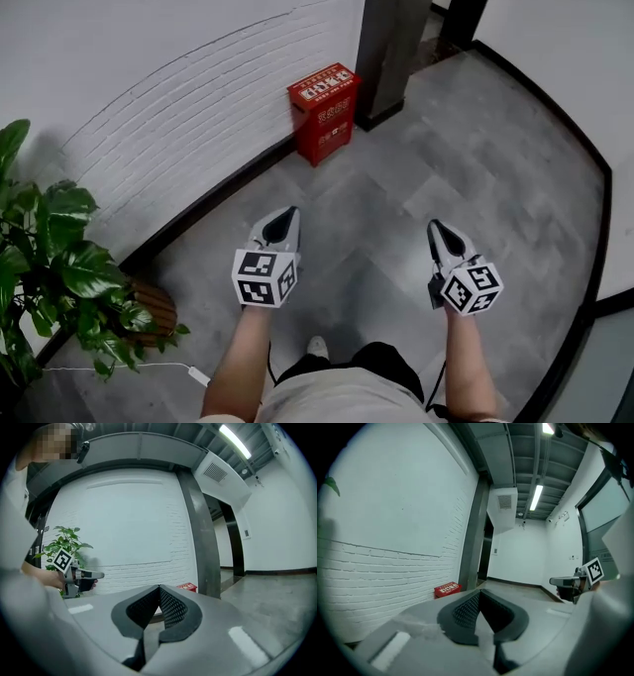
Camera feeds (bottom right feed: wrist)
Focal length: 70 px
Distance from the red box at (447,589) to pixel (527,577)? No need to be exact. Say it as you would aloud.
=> Three hundred twenty-eight centimetres
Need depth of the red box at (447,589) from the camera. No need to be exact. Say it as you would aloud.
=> Ninety-nine centimetres
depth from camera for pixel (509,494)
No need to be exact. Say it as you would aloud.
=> One hundred fifty-two centimetres
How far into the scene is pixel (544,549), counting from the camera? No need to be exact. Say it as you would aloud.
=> Two hundred sixty-six centimetres
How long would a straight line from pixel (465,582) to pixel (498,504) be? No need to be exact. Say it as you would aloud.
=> Two hundred twenty-five centimetres
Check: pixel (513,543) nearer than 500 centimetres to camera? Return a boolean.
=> True
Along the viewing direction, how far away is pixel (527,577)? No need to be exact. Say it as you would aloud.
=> Two hundred seventy-eight centimetres
